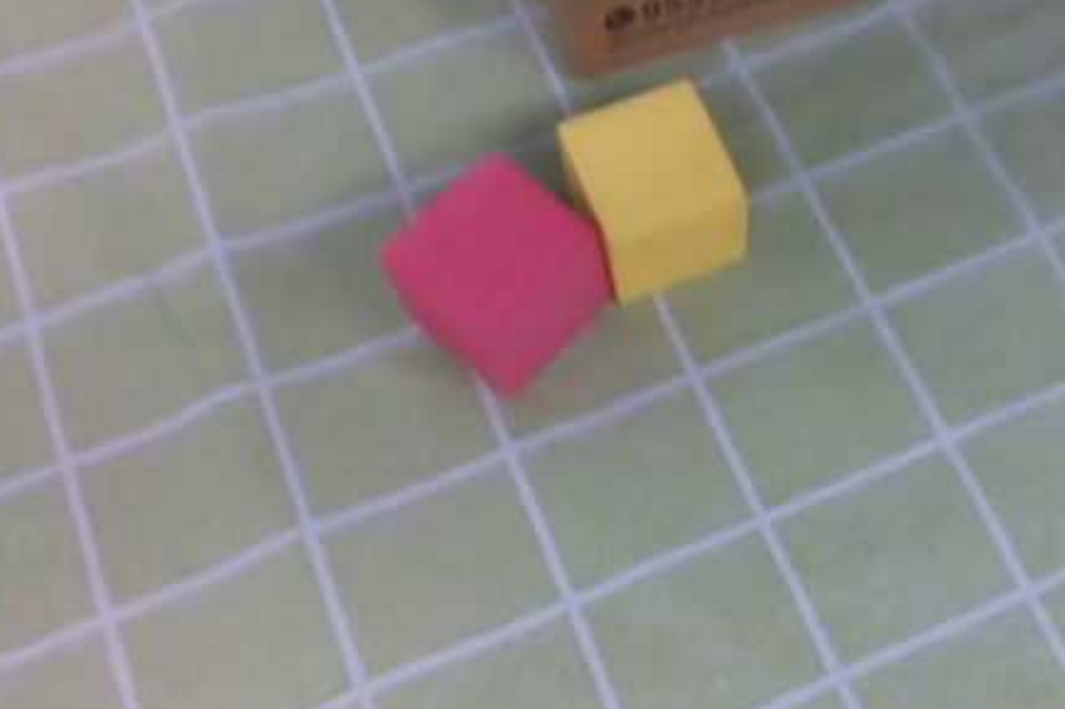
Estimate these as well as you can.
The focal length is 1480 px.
the red cube breadth (centimetres): 4.8
the red cube depth from viewpoint (centimetres): 34.3
